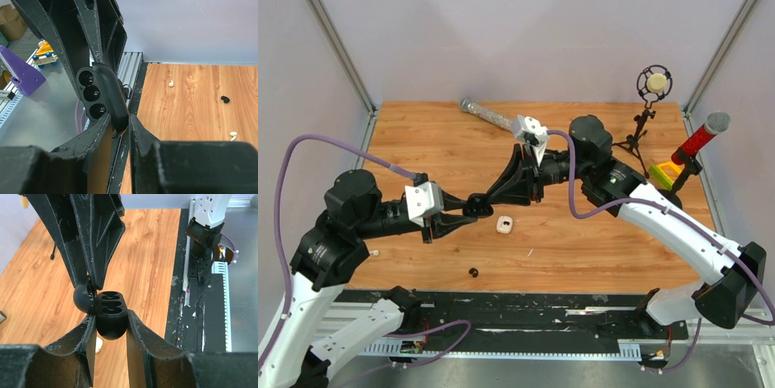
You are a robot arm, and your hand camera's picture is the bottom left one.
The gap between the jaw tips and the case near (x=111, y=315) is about 3.1 centimetres.
